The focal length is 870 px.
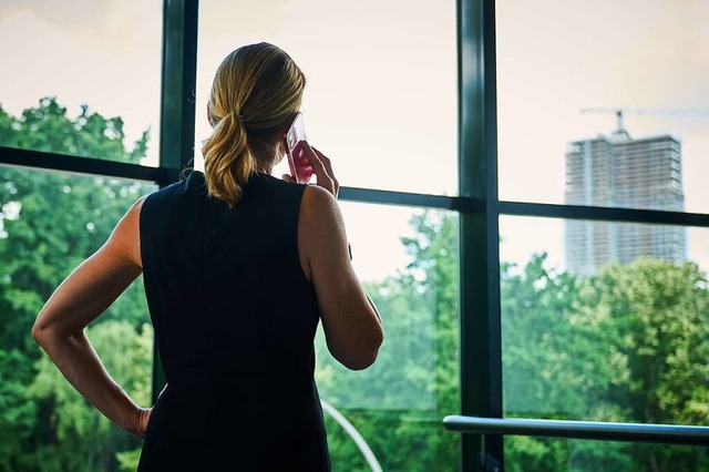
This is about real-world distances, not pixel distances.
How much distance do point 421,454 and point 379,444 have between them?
166 millimetres

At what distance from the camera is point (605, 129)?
3330mm

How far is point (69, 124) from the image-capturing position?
2529 millimetres

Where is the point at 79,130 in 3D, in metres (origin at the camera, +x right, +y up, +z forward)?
(-0.80, 0.31, 2.54)

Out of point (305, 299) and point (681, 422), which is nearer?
point (305, 299)

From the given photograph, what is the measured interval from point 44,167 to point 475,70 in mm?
1534

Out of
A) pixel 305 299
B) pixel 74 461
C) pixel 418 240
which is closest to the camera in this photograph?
pixel 305 299

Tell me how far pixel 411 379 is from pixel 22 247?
1.34 m

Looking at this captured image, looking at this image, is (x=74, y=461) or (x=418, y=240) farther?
(x=418, y=240)

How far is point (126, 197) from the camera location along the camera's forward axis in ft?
8.61

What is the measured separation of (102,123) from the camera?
8.45ft

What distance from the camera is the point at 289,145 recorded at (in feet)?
4.54

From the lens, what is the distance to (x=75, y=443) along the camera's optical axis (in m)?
2.46

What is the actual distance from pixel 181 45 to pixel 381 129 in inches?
31.0

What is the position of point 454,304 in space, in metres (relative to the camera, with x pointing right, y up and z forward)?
(0.36, -0.24, 3.12)

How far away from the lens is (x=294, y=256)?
4.01 feet

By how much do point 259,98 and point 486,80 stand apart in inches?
76.2

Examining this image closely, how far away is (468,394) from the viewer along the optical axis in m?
3.06

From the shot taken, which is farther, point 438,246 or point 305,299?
point 438,246

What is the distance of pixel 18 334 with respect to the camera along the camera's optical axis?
2.43 meters

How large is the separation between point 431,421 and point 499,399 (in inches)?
9.7

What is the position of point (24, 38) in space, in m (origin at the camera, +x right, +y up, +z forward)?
(-0.94, 0.57, 2.49)

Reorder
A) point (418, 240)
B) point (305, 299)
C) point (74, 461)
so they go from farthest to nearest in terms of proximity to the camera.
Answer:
point (418, 240), point (74, 461), point (305, 299)
